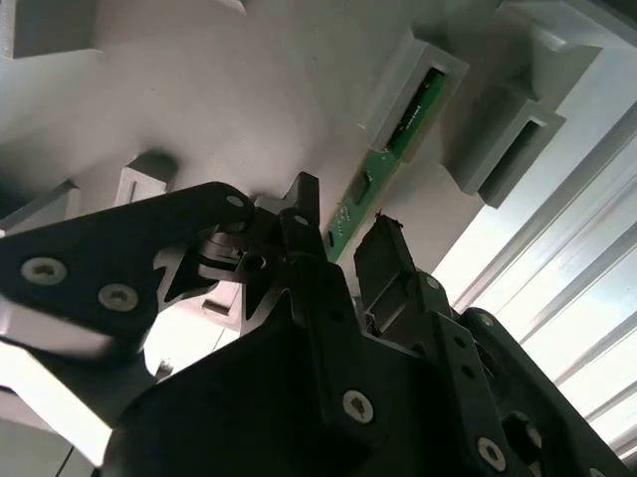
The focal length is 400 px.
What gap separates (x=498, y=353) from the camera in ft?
0.360

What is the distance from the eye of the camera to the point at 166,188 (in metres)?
0.156

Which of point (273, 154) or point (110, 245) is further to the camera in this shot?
point (273, 154)

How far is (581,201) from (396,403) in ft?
0.456

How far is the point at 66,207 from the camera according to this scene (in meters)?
0.168

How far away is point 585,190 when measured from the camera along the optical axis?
0.534 feet

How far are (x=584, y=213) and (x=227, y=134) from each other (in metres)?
0.153

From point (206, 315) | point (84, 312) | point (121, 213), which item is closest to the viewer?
point (84, 312)

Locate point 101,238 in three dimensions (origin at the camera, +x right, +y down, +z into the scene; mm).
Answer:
(-44, 1, 80)

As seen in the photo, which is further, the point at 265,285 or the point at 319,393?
the point at 265,285

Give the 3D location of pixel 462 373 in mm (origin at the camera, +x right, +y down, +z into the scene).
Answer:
(31, 29, 84)

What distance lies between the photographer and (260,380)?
2.79 inches

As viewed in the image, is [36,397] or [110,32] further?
[110,32]

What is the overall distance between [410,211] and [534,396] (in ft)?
0.280

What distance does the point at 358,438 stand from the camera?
60 mm

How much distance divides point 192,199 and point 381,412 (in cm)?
7.2

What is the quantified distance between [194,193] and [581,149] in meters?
0.147

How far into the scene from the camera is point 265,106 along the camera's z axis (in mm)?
147

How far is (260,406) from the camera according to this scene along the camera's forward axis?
0.066m

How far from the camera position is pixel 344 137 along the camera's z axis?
0.151 meters

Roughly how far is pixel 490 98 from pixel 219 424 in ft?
0.446

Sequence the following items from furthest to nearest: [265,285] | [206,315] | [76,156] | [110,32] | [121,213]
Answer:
[206,315], [76,156], [110,32], [265,285], [121,213]

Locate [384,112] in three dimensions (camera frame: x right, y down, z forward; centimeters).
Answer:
(2.2, -4.0, 12.9)
